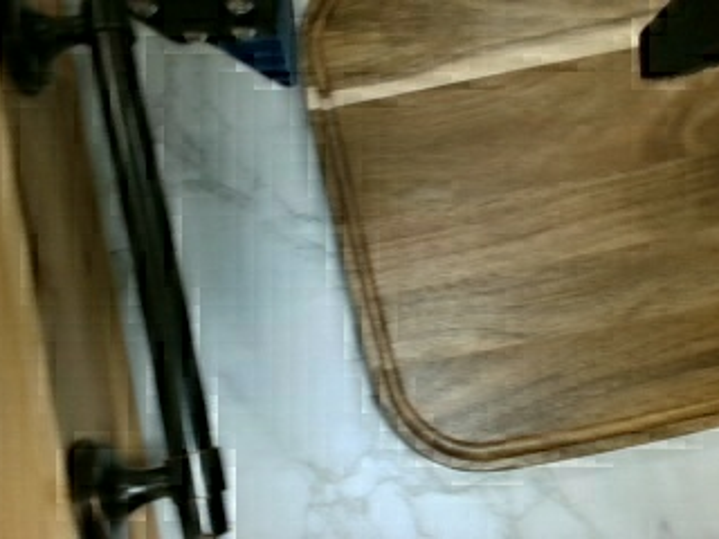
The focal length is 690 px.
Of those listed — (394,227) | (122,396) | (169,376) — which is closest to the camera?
(169,376)

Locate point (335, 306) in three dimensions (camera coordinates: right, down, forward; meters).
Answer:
(-0.014, 0.022, 0.406)

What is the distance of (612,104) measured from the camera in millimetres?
420

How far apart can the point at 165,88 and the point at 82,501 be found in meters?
0.256

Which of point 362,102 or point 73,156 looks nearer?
point 73,156

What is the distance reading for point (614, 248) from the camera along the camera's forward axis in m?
0.405

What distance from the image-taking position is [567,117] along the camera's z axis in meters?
0.417

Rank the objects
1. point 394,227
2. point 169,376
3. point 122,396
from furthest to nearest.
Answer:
point 394,227 → point 122,396 → point 169,376

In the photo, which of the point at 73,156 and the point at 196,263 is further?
the point at 196,263

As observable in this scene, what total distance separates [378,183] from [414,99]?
56mm

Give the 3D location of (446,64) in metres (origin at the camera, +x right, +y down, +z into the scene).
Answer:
(0.052, -0.124, 0.421)

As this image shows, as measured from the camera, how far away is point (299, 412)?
0.395 metres

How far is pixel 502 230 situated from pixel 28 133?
25.7cm

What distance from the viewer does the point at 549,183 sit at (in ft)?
1.346

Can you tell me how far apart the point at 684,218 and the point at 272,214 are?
23.9 cm

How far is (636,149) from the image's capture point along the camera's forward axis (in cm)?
41.6

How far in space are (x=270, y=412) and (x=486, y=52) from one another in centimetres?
24.9

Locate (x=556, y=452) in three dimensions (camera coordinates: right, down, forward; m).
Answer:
(0.107, 0.100, 0.386)

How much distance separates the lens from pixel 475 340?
392 millimetres

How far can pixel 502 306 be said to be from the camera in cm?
39.6

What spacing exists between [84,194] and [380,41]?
0.647ft

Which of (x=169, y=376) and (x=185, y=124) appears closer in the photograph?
(x=169, y=376)

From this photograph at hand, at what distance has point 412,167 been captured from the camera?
0.409 metres
